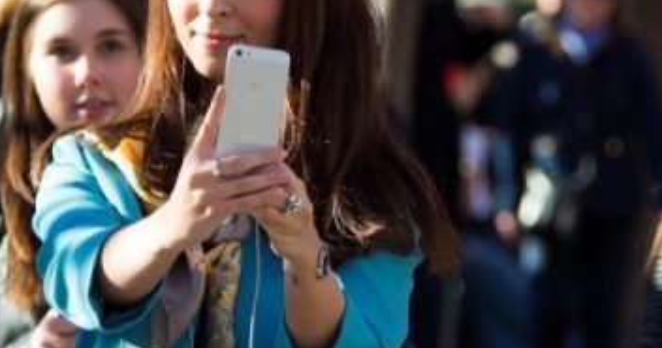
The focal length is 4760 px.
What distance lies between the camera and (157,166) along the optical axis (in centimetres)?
698

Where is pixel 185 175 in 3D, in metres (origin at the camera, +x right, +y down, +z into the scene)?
(-0.19, 0.00, 6.30)

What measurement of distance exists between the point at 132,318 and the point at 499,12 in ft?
61.7

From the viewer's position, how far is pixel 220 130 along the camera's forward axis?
625 centimetres

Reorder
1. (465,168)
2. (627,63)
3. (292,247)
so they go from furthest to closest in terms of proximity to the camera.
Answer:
(465,168) > (627,63) > (292,247)

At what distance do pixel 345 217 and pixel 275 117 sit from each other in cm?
74

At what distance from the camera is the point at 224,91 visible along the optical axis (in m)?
6.27

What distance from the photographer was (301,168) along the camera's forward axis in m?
7.11

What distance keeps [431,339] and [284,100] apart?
521 inches

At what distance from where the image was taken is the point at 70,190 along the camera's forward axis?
6.95m

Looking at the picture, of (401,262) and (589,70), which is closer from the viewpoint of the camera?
(401,262)

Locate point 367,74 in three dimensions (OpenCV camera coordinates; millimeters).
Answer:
(56, -152, 7264)

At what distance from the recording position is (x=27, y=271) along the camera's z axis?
27.6ft

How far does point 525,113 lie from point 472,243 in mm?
5962

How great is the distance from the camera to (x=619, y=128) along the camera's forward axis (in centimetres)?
1900

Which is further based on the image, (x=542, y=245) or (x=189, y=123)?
(x=542, y=245)

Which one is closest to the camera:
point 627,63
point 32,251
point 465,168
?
point 32,251

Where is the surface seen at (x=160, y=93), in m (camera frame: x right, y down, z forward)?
(-0.26, -0.12, 7.13)

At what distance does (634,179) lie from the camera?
62.0 ft

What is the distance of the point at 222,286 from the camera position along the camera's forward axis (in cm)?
694

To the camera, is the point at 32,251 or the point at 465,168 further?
the point at 465,168

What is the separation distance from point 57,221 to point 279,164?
635 mm

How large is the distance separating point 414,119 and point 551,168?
4.74ft
